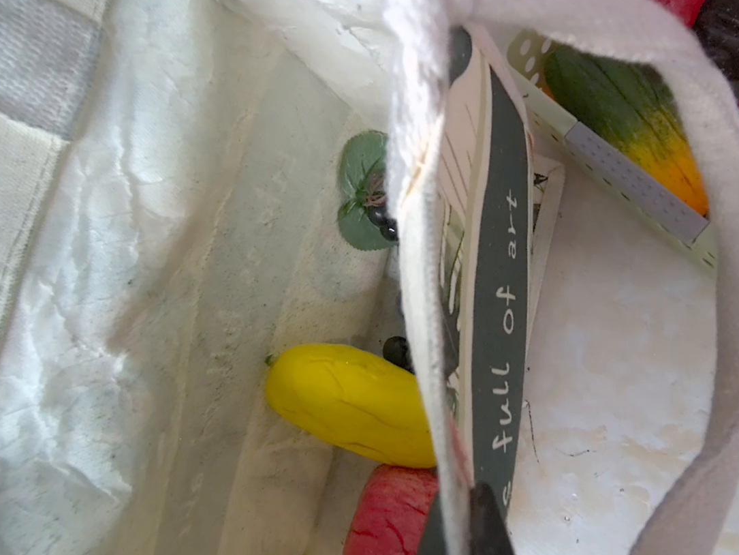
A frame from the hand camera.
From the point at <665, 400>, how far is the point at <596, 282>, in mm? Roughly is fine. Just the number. 78
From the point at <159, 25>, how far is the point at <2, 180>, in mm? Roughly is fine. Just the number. 68
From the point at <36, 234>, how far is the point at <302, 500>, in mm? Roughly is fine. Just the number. 215
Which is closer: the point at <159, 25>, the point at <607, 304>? point at <159, 25>
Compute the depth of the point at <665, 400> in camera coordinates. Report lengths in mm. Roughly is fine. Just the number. 248
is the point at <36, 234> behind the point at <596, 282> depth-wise no
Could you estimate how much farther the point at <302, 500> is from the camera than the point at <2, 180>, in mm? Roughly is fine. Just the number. 151
